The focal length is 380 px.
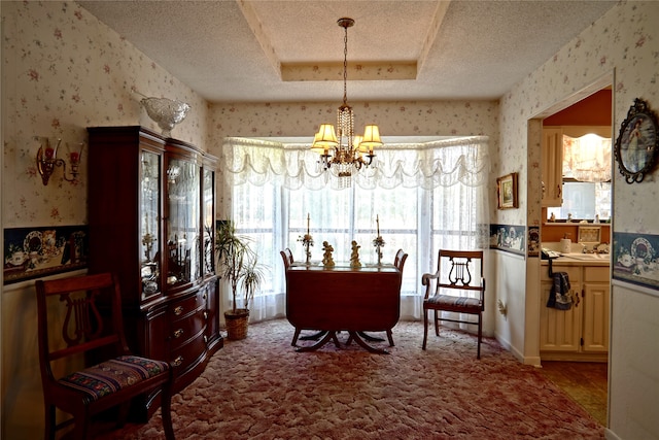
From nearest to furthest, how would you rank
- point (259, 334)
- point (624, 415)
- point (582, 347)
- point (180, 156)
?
point (624, 415) < point (180, 156) < point (582, 347) < point (259, 334)

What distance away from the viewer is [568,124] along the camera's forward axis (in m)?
3.56

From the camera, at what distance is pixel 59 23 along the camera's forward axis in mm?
2088

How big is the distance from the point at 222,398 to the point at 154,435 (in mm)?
522

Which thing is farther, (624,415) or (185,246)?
(185,246)

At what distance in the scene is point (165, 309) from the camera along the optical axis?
8.29 feet

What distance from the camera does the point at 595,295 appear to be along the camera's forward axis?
3186 millimetres

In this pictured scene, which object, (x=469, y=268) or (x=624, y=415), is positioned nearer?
(x=624, y=415)

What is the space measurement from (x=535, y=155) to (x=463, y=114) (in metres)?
1.04

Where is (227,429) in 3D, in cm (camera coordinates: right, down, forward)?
(-61, 123, 223)

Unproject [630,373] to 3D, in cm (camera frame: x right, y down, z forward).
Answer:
(161, 82, 202)

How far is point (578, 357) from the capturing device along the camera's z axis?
327cm

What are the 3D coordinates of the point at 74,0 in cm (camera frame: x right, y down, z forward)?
(-148, -127, 219)

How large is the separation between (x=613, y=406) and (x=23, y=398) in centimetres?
316

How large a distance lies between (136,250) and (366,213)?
284 centimetres

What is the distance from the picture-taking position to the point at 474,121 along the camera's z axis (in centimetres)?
402

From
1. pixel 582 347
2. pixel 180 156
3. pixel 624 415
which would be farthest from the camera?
pixel 582 347

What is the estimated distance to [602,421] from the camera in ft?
7.68

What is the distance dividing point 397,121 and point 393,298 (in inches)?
74.8

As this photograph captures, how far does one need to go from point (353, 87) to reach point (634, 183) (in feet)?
7.75

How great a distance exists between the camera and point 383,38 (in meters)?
2.94

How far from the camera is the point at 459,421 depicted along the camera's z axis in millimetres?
2318

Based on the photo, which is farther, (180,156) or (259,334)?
(259,334)
